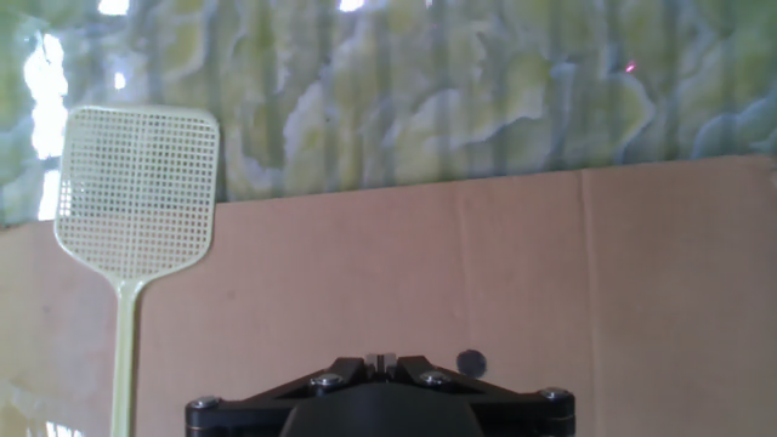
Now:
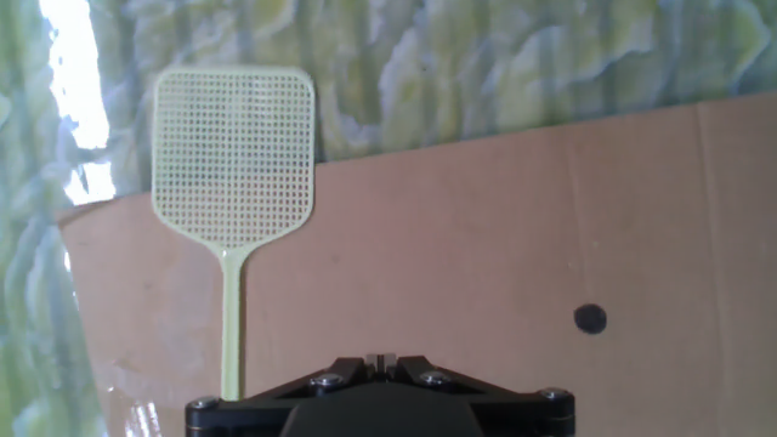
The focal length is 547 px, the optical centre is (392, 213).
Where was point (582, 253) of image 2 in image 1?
[467, 304]
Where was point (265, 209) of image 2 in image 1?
[163, 243]
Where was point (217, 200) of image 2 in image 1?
[117, 232]
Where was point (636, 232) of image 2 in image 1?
[519, 288]
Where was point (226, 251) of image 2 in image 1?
[123, 282]
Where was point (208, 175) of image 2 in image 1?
[109, 207]
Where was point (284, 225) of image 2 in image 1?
[181, 259]
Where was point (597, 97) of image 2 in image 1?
[489, 158]
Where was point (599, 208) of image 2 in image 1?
[485, 262]
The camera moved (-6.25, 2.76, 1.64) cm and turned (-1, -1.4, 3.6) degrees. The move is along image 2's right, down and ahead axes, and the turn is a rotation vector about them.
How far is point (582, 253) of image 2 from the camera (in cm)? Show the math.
In image 1: (467, 304)
Lens distortion: small
Without the rotation = (467, 304) rotated by (1, 1.4, -3.6) degrees = (486, 289)
Disparity in x = 486 − 582 = -96 px
Pixels from centre = 486 − 392 = 94 px
Depth = (focal length × move right − pixels from centre × move ahead) / disparity = (547 × (-6.25) − 94 × 1.64) / (-96) = (-3418.75 − 154.16) / (-96) = -3572.91 / (-96) = 37.2 cm
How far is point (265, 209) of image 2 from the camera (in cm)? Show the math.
In image 1: (163, 243)
Lens distortion: small
Without the rotation = (163, 243) rotated by (1, 1.4, -3.6) degrees = (181, 247)
Disparity in x = 181 − 265 = -84 px
Pixels from centre = 181 − 392 = -211 px
Depth = (focal length × move right − pixels from centre × move ahead) / disparity = (547 × (-6.25) − (-211) × 1.64) / (-84) = (-3418.75 − (-346.04)) / (-84) = -3072.71 / (-84) = 36.6 cm
